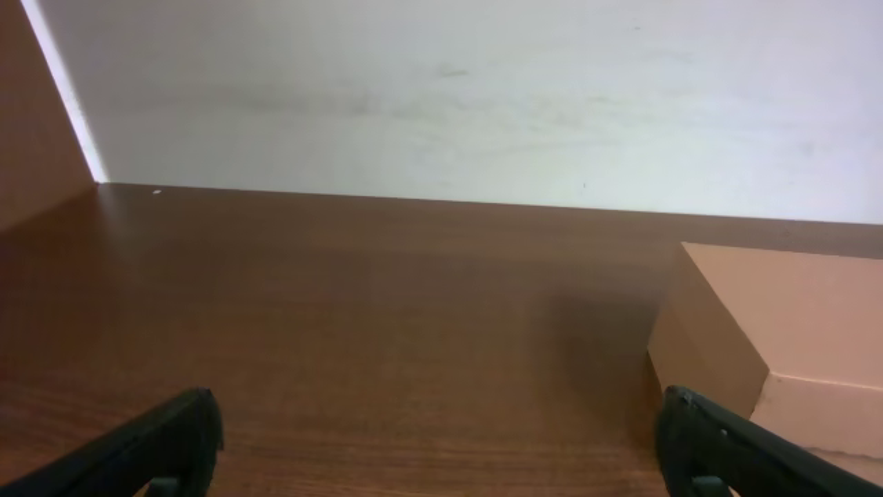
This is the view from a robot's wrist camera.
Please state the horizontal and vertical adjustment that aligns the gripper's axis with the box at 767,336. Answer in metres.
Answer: The gripper should go 0.165 metres right and 0.066 metres down.
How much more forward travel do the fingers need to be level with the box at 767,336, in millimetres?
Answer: The box at 767,336 is 113 millimetres ahead.
